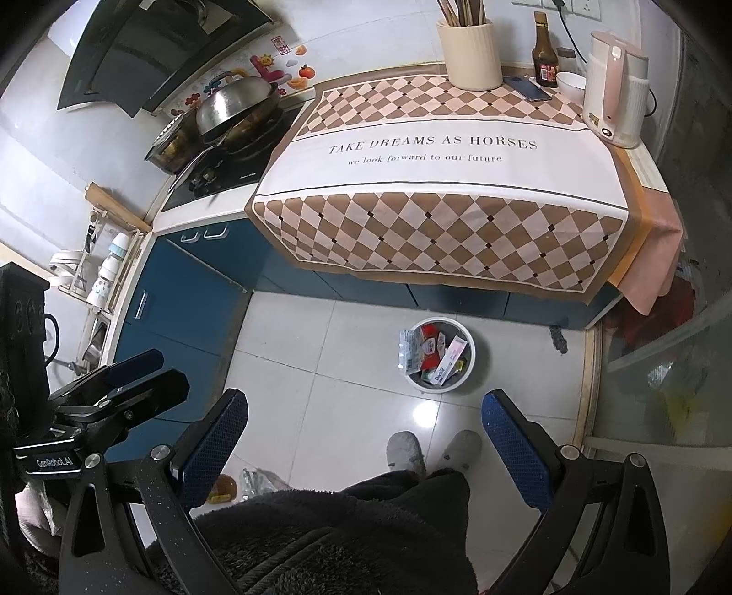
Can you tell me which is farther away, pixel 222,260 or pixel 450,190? pixel 222,260
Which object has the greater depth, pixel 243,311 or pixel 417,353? pixel 243,311
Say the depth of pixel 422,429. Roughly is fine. around 40 inches
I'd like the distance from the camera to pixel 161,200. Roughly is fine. around 41 inches
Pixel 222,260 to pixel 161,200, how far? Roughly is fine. around 18 inches
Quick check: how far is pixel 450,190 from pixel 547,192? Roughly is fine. around 7 inches
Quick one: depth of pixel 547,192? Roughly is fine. around 16 inches
